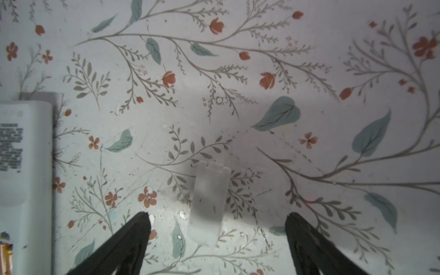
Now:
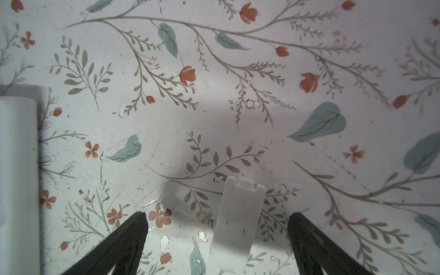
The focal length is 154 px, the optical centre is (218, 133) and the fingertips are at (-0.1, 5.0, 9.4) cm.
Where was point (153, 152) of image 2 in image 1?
[141, 143]
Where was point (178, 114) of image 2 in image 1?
[162, 111]
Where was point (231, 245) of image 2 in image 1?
[204, 220]
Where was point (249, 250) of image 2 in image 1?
[220, 226]
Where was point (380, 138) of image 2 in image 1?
[330, 125]
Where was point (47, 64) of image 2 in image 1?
[61, 75]
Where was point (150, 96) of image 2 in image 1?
[139, 97]
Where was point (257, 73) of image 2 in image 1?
[224, 75]
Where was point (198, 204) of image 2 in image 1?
[178, 186]
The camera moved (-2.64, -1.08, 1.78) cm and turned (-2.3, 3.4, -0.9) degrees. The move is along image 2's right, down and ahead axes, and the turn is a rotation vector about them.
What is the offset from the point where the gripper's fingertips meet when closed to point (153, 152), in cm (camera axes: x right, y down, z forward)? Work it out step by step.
Same point in image 1: (141, 143)
Lens distortion: small
With the camera's turn undone = (141, 143) rotated by (2.3, -3.4, 0.9) degrees = (129, 136)
Shift in x = 129 - 153 = -24 px
Pixels from centre = 129 - 218 = -89 px
Depth = (focal length * move right - pixels from centre * move ahead) / shift = (154 * (-2.64) - (-89) * 1.78) / (-24) = (-406.56 - (-158.42)) / (-24) = -248.14 / (-24) = 10.3 cm
Right of the camera = (x - centre x) * depth / focal length = (153 - 218) * 10.3 / 154 = -4.3 cm
Down from the camera = (y - centre y) * depth / focal length = (152 - 133) * 10.3 / 154 = 1.3 cm
From the fingertips = (right, down, depth) - fingertips = (-4.3, 1.3, 10.3) - (-0.1, 5.0, 9.4) = (-4.2, -3.7, 0.9) cm
Between the fingers? no
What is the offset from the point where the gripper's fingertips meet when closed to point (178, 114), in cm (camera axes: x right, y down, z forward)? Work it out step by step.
Same point in image 1: (162, 111)
Lens distortion: small
With the camera's turn undone = (162, 111) rotated by (2.3, -3.4, 0.9) degrees = (151, 103)
Shift in x = 151 - 178 = -27 px
Pixels from centre = 151 - 218 = -67 px
Depth = (focal length * move right - pixels from centre * move ahead) / shift = (154 * (-2.64) - (-67) * 1.78) / (-27) = (-406.56 - (-119.26)) / (-27) = -287.3 / (-27) = 10.6 cm
Right of the camera = (x - centre x) * depth / focal length = (178 - 218) * 10.6 / 154 = -2.8 cm
Down from the camera = (y - centre y) * depth / focal length = (114 - 133) * 10.6 / 154 = -1.3 cm
From the fingertips = (right, down, depth) - fingertips = (-2.8, -1.3, 10.6) - (-0.1, 5.0, 9.4) = (-2.7, -6.3, 1.2) cm
Between the fingers? no
